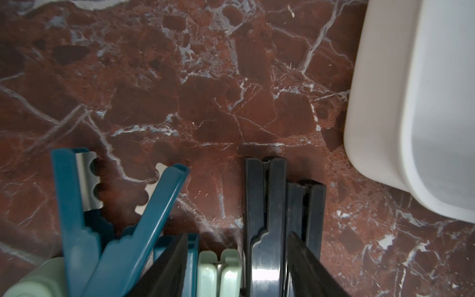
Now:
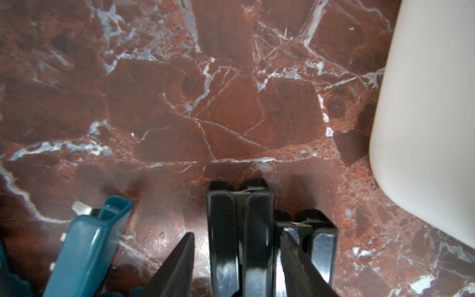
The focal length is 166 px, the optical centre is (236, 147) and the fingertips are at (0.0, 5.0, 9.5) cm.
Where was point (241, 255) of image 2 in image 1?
[266, 202]
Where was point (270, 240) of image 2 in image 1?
[285, 192]
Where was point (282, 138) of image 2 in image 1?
[288, 130]
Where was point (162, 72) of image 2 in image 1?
[215, 84]
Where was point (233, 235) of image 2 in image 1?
[261, 188]
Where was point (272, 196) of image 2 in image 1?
[285, 163]
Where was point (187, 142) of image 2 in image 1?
[227, 130]
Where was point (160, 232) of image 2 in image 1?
[205, 192]
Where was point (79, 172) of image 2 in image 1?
[155, 146]
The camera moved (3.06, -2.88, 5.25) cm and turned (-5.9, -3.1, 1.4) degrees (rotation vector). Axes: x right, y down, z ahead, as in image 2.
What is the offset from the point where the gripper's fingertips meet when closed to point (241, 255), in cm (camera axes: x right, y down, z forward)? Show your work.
Match in image 1: (266, 202)
Lens distortion: small
Corrected for the turn = (266, 202) rotated by (5.9, 3.1, -1.4) degrees = (276, 183)
Shift in y = 183 − 255 = -72 px
Pixels from centre = 183 − 147 = 36 px
Depth = (focal length × move down − pixels from centre × move ahead) / shift = (166 × (-2.88) − 36 × 5.25) / (-72) = (-478.08 − 189) / (-72) = -667.08 / (-72) = 9.3 cm
Right of the camera ≈ 0.3 cm
Down from the camera ≈ 5.6 cm
From the fingertips = (right, down, depth) − fingertips = (0.3, 5.6, 9.3) − (0.0, 5.0, 9.5) = (0.3, 0.6, -0.2) cm
Would closing now pinch that exact spot? yes
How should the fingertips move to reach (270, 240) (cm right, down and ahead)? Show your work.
Match in image 1: (285, 192)
Lens distortion: small
Corrected for the turn = (285, 192) rotated by (5.9, 3.1, -1.4) degrees = (295, 173)
Shift in y = 173 − 240 = -67 px
Pixels from centre = 173 − 147 = 26 px
Depth = (focal length × move down − pixels from centre × move ahead) / shift = (166 × (-2.88) − 26 × 5.25) / (-67) = (-478.08 − 136.5) / (-67) = -614.58 / (-67) = 9.2 cm
Right of the camera ≈ 1.9 cm
Down from the camera ≈ 4.8 cm
From the fingertips = (right, down, depth) − fingertips = (1.9, 4.8, 9.2) − (0.0, 5.0, 9.5) = (1.9, -0.2, -0.3) cm
Would closing now pinch that exact spot? yes
